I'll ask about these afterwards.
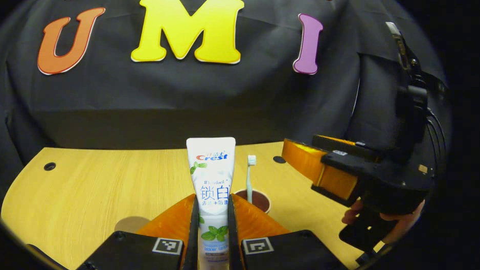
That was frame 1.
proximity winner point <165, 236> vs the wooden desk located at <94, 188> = point <165, 236>
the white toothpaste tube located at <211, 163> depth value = 12.4 cm
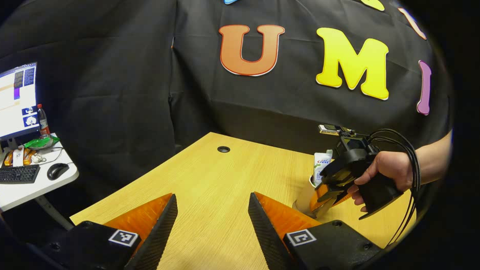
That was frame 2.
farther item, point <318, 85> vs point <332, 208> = point <318, 85>
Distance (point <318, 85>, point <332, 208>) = 55.7 cm
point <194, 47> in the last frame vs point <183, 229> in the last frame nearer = point <183, 229> in the last frame
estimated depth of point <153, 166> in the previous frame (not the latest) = 48.6 cm
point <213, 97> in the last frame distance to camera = 81.6 cm
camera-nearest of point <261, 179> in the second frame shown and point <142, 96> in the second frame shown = point <261, 179> in the second frame shown
